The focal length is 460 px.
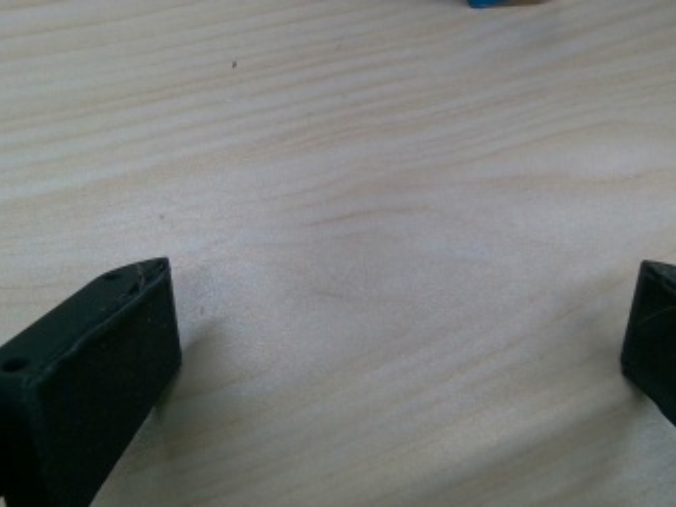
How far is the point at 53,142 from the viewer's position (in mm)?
126

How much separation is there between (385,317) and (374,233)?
2.1cm

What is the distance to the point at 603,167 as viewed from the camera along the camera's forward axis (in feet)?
0.377

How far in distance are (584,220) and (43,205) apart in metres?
0.134

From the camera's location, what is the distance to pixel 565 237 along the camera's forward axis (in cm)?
10.7

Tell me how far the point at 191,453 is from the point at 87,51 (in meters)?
0.122

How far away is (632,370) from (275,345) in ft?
0.243

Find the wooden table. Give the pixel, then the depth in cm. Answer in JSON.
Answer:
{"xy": [387, 159], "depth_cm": 11.9}

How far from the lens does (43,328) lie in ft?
0.210

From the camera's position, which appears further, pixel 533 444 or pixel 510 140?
pixel 510 140

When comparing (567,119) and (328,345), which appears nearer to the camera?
(328,345)

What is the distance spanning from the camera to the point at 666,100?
12.4cm

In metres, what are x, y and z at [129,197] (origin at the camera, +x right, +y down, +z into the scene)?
(-0.052, -0.014, 0.117)

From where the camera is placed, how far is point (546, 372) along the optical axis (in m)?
0.093

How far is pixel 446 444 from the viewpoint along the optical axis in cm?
8.8

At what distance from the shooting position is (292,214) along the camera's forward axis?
0.371ft

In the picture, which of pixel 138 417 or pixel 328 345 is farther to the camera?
pixel 328 345

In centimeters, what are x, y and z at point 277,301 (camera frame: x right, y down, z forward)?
(-1.3, 1.1, 10.3)
